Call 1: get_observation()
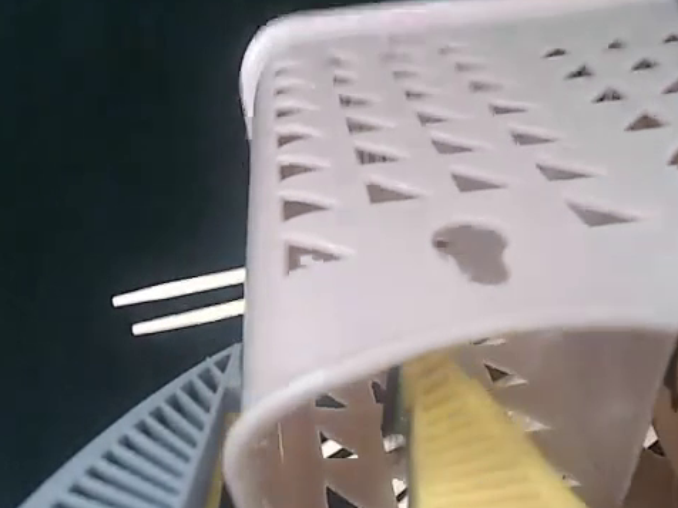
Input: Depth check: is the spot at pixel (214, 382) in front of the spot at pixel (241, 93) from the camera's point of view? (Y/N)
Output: Y
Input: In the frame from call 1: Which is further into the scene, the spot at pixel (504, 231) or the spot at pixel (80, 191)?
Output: The spot at pixel (80, 191) is further.
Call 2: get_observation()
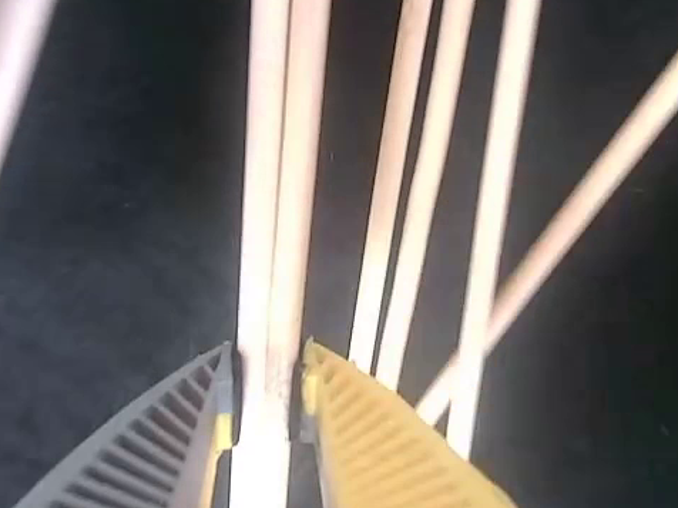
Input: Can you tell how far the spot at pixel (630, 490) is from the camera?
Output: Looks like 16.8 centimetres.
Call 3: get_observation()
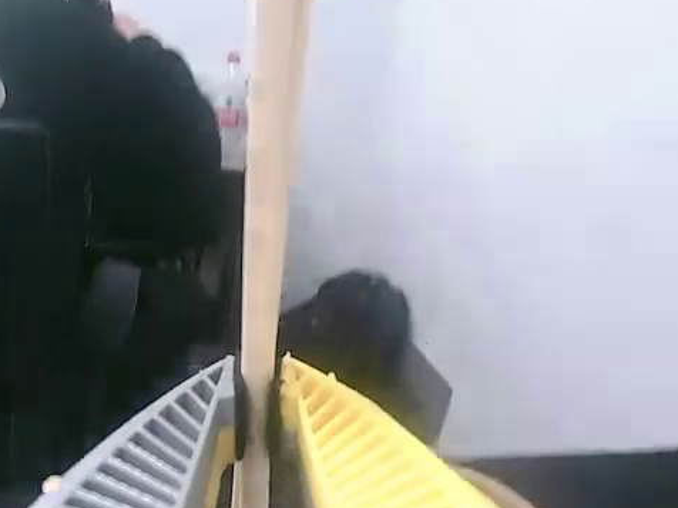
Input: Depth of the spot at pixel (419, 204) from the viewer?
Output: It's roughly 108.0 centimetres from the lens.
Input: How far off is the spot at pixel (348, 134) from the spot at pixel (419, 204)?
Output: Looks like 24.2 centimetres.
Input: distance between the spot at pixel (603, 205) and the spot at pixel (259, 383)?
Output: roughly 74.4 centimetres
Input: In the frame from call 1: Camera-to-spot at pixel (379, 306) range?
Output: Approximately 9.0 centimetres.
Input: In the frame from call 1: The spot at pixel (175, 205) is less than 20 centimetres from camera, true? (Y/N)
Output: N
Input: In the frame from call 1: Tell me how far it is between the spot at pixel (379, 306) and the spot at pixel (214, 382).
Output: Looks like 4.2 centimetres.
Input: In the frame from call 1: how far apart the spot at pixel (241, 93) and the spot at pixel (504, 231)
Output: It comes to 16.2 centimetres.
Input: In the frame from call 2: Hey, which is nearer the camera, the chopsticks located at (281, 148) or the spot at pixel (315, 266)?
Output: The chopsticks located at (281, 148), I think.
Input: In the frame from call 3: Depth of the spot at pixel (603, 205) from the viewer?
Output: Approximately 78.6 centimetres.
